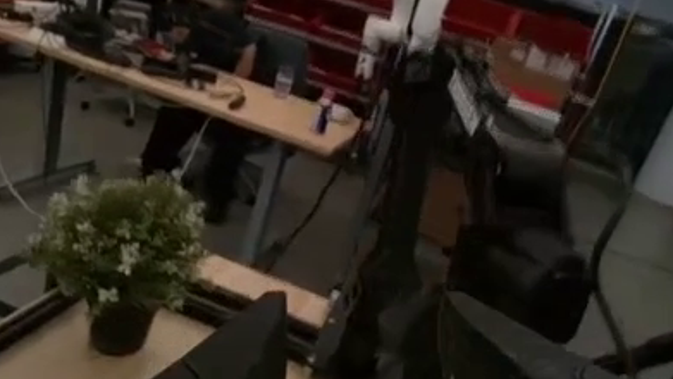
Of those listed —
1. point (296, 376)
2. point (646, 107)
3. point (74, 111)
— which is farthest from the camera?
point (646, 107)

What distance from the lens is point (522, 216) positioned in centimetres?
46.0

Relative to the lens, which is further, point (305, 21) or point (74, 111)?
point (305, 21)

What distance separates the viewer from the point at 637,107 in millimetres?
5142

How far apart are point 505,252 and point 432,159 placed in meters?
0.246

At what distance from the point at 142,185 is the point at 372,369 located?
37.0cm

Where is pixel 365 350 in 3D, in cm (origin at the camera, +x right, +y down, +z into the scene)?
(3.7, 20.8, 70.8)

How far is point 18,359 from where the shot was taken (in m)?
0.588

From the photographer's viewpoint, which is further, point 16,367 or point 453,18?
point 453,18

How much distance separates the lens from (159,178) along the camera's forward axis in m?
0.621

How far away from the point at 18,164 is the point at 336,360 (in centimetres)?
299.1

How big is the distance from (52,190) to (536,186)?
295.4 centimetres

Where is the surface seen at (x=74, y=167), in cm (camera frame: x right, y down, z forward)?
(-153.2, -12.4, 322.6)

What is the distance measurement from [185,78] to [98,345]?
1996 millimetres

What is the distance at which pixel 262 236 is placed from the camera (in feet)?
8.758

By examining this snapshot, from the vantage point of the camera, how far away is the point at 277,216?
3318 millimetres

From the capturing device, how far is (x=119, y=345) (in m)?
0.631

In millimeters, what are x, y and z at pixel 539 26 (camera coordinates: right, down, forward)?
(1611, -1286, 4548)

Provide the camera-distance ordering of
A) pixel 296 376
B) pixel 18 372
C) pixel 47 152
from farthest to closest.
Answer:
1. pixel 47 152
2. pixel 296 376
3. pixel 18 372

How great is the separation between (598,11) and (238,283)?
4721 mm

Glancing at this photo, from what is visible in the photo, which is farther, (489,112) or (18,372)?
(18,372)

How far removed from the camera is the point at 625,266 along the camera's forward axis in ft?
14.262

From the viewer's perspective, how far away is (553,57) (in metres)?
2.912
